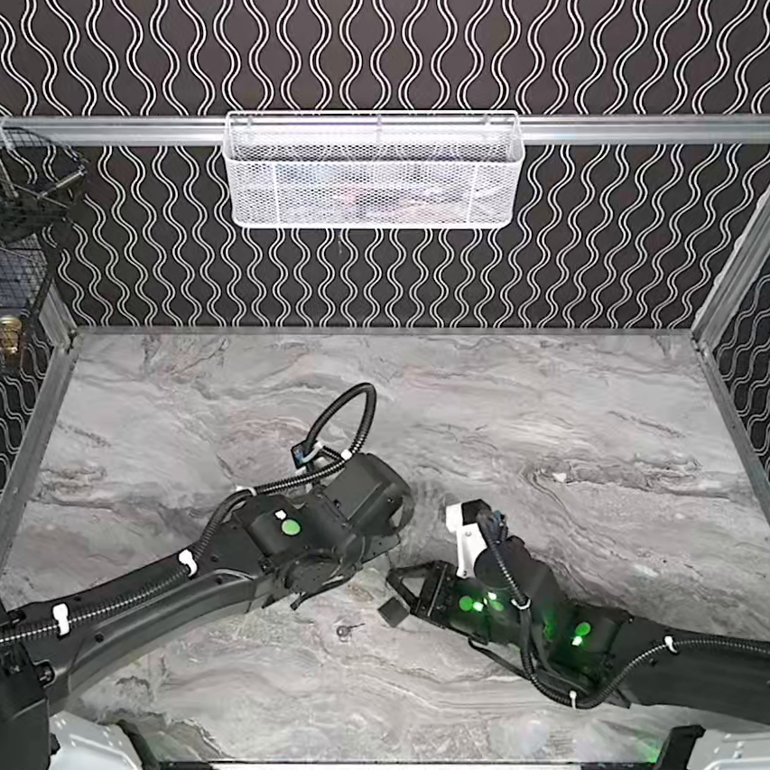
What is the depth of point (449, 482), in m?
1.018
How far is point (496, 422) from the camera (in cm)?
109.9
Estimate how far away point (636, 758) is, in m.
0.791
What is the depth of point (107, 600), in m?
0.470
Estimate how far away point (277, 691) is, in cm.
83.7
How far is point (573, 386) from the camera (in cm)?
115.2
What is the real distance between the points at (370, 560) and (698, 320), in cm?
87.1
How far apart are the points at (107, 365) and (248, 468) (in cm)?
34.0
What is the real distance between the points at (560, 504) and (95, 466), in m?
0.712
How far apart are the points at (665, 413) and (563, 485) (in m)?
0.241
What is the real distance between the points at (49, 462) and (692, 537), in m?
0.972
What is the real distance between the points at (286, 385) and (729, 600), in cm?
72.8
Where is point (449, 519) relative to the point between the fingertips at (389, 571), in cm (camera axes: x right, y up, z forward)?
6.8, 6.9, -3.3
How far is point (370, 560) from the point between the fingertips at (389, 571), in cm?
10.6
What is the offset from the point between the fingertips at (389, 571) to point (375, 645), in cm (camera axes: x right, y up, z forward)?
-1.5, -11.2, 6.3
